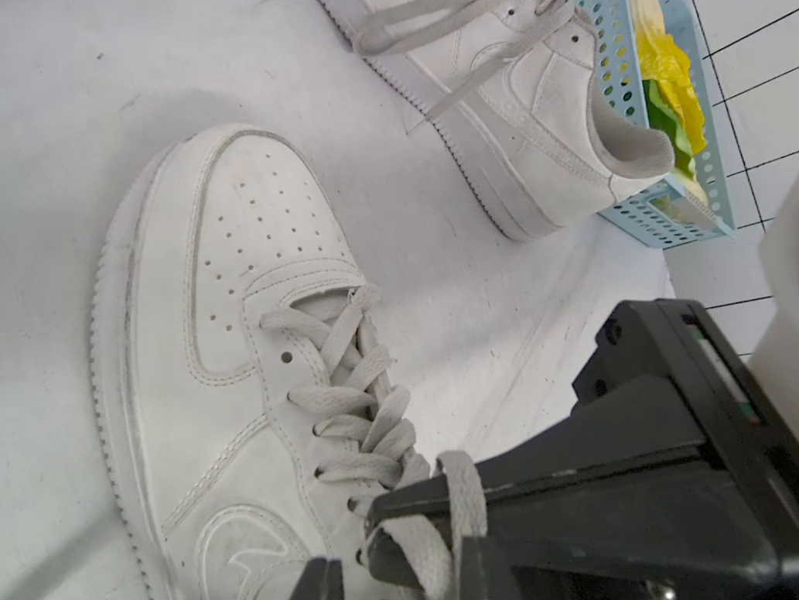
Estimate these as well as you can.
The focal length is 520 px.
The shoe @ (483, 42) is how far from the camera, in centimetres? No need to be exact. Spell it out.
thirty-one centimetres
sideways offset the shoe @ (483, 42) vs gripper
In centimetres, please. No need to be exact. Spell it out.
right by seven centimetres
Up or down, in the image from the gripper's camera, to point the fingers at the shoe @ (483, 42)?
up
